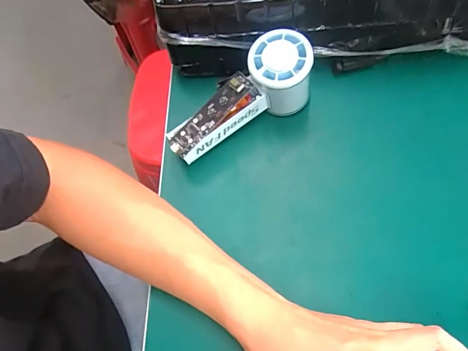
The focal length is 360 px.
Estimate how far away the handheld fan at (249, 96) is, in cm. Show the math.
Edge pixels: (306, 37), (187, 164)
Actual size ~ 16.4 cm
Size in pixels = sqrt((306 - 187)**2 + (164 - 37)**2) = 174 px
Depth = focal length * actual size / size in pixels = 360 * 16.4 / 174 = 33.9 cm
